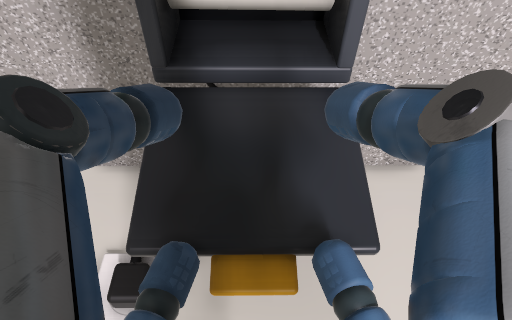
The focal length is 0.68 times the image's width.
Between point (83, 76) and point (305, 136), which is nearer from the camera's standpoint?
point (305, 136)

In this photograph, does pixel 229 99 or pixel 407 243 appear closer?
pixel 229 99

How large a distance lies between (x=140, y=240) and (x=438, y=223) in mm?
179

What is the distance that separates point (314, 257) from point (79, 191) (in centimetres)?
12.5

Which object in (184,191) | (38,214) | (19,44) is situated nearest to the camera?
(38,214)

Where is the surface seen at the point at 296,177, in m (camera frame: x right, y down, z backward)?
(0.026, 0.011, -0.229)

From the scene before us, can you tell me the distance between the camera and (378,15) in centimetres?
32.3

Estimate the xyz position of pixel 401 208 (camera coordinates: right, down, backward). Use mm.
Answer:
(181, 60, -440)

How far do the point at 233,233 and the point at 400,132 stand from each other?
0.137m

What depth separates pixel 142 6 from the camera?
8.87 inches

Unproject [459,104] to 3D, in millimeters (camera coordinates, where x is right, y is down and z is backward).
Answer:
(44, -12, -77)

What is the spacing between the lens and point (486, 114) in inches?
2.73

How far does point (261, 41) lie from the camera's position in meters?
0.285

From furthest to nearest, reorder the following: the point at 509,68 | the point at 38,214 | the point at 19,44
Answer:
the point at 509,68, the point at 19,44, the point at 38,214

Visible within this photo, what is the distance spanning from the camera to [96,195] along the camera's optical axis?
17.62 inches

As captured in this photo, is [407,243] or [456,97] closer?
[456,97]

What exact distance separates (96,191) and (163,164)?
264 millimetres

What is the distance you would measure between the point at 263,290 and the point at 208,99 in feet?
0.461

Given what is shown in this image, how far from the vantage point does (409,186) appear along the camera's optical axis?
0.463 m

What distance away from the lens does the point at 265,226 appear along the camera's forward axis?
21.2 cm

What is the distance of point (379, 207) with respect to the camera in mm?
440

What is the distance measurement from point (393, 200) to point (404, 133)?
1.267ft

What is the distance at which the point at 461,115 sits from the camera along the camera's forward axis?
7.4cm
